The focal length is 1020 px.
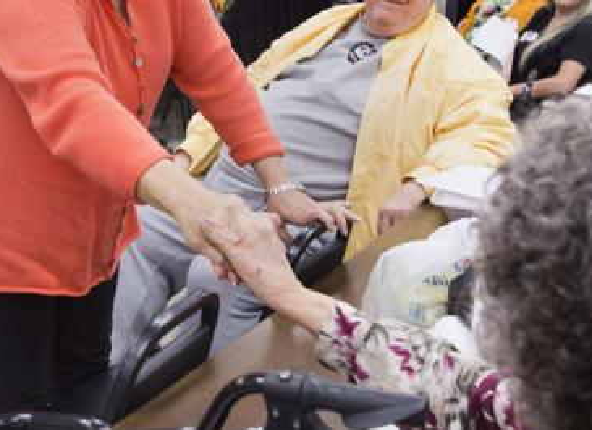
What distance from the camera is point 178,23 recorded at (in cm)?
168

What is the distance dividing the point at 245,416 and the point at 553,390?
61cm

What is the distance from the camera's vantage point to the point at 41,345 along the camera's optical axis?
1591mm

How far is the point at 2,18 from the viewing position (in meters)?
1.36

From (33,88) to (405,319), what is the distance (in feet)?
2.09

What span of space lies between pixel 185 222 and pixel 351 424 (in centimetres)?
54

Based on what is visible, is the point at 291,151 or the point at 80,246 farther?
the point at 291,151

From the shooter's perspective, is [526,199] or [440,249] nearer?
[526,199]

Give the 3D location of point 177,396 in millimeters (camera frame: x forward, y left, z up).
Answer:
(1352, 153, -236)

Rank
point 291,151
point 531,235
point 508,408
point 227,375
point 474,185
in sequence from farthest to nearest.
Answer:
1. point 291,151
2. point 474,185
3. point 227,375
4. point 508,408
5. point 531,235

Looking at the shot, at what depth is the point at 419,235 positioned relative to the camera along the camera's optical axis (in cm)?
199

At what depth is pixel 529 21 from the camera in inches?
167

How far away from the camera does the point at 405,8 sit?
257 cm

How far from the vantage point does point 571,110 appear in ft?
2.74

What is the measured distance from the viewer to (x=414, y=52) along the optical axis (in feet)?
8.24

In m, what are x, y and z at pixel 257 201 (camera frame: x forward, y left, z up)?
(2.52, 0.09, 0.03)

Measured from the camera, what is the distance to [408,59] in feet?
8.21

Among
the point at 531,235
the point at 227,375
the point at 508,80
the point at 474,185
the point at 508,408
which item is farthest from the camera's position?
the point at 508,80

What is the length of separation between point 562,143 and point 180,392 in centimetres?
75

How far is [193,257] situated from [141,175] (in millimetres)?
1110

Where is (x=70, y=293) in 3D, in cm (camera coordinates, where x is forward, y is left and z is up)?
(156, 33, -12)

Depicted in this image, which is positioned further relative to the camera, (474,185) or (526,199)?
(474,185)

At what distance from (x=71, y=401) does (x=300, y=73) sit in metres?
1.21
